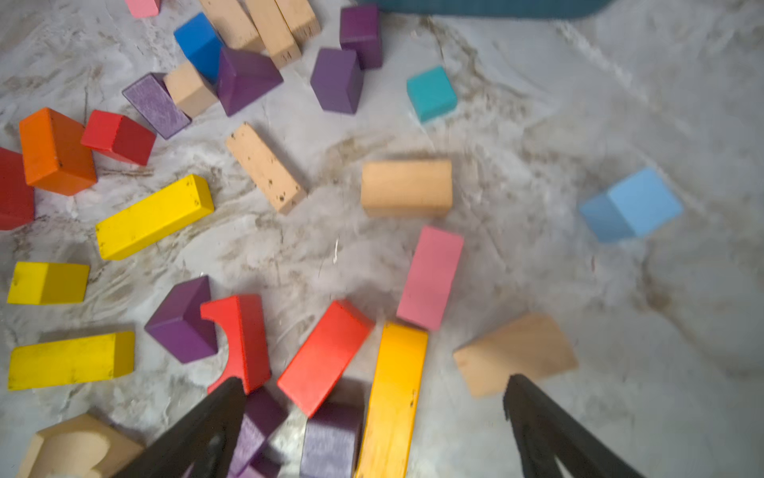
If the orange bar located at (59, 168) must end up exactly halfway across the photo, which way does it travel, right or left? Right.
If the photo were rotated 180 degrees, would the orange bar be to the left or right of the purple brick located at (176, 326)? Right.
Someone sees this photo reflected in a mirror. Which half, right or left, should they look at to find the purple brick located at (176, 326)? Right.
